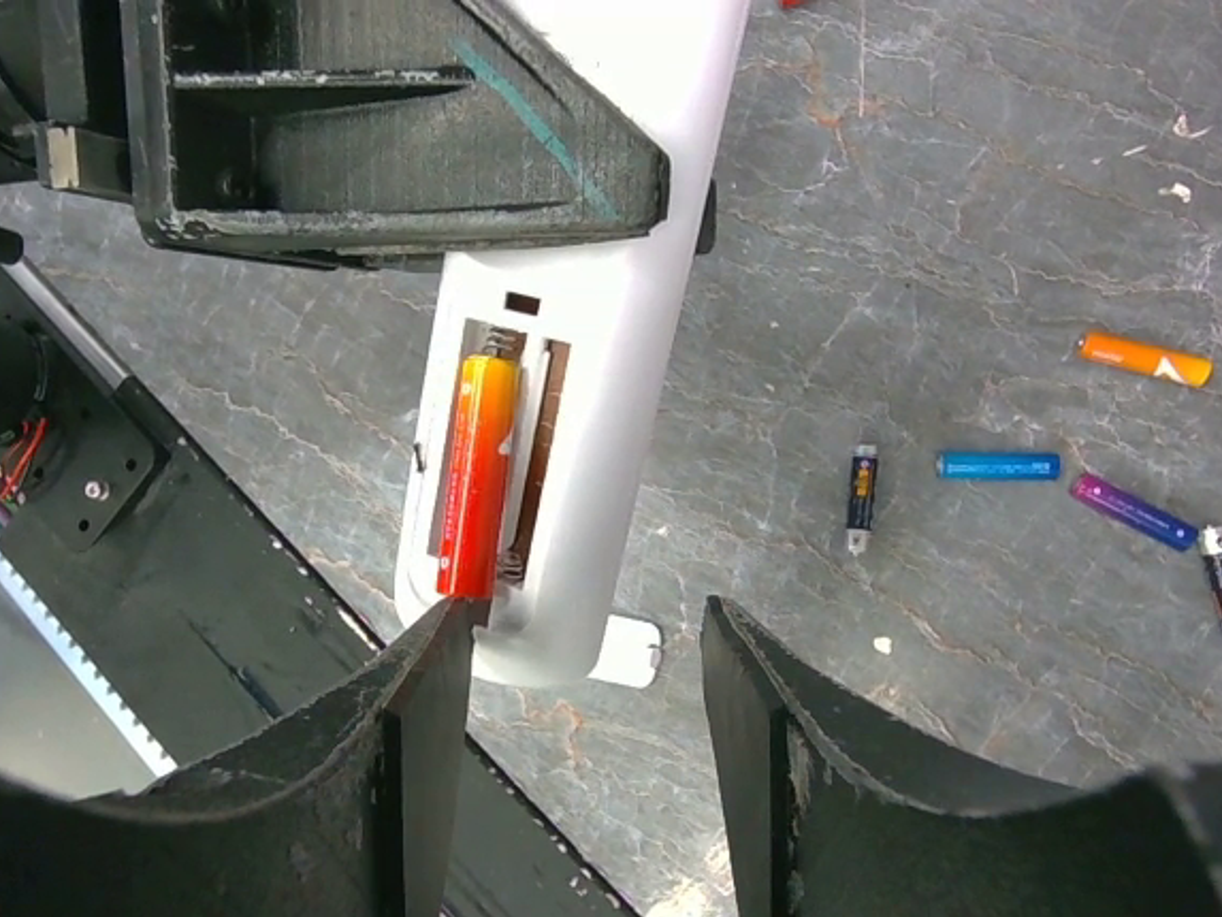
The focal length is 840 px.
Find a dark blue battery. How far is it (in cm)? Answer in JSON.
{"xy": [952, 463], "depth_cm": 31.5}
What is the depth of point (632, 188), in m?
0.121
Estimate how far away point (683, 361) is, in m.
0.352
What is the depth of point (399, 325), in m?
0.386
